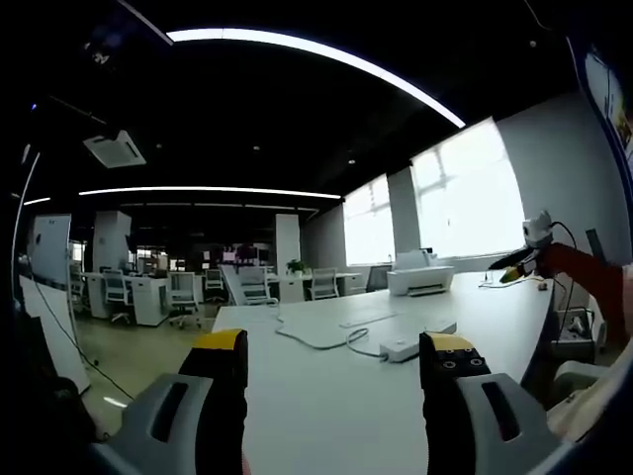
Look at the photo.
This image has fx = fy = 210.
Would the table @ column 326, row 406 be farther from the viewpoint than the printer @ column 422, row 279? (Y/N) N
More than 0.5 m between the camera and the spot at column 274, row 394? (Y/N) N
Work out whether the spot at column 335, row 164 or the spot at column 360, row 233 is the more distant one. spot at column 360, row 233
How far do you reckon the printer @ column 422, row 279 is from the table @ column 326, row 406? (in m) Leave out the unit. 1.11
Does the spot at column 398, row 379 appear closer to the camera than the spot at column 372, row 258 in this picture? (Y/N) Y
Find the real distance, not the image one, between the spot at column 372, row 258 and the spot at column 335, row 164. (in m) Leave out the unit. 2.02
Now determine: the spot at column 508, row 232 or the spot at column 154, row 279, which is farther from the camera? spot at column 154, row 279
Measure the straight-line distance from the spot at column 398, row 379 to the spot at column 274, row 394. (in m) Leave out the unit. 0.22
